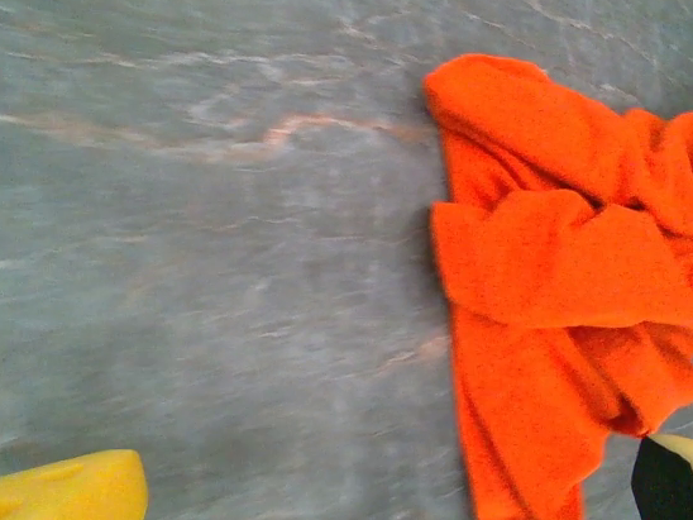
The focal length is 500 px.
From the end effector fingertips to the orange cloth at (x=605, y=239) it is 16.9 cm.
